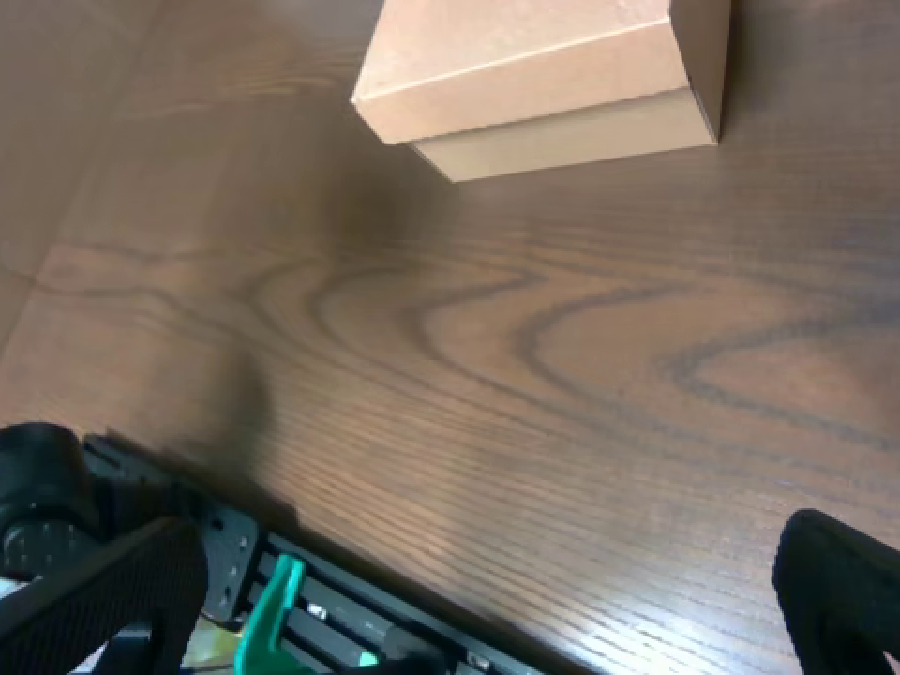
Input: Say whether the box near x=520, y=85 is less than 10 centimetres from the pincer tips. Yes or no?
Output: no
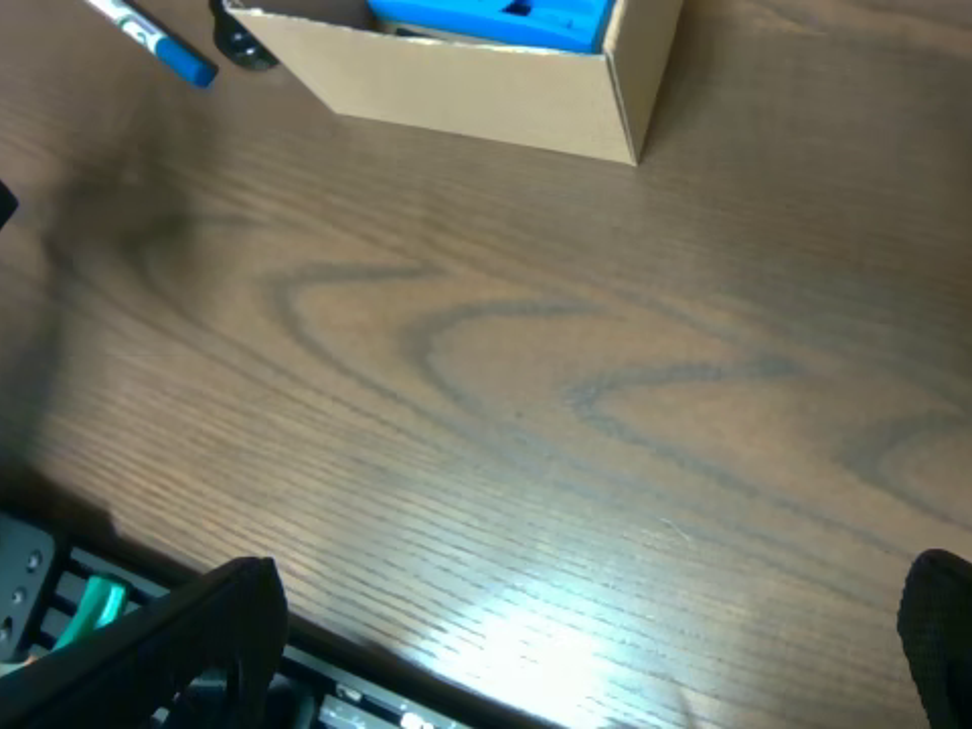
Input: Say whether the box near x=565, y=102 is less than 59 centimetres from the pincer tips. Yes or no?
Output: yes
